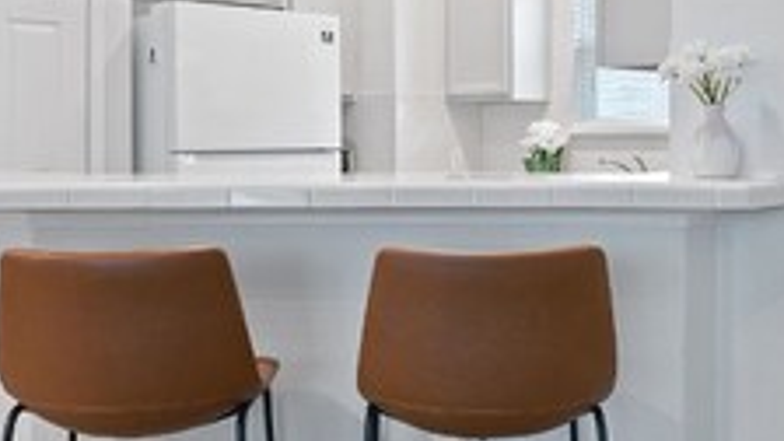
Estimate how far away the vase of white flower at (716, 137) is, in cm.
229.7
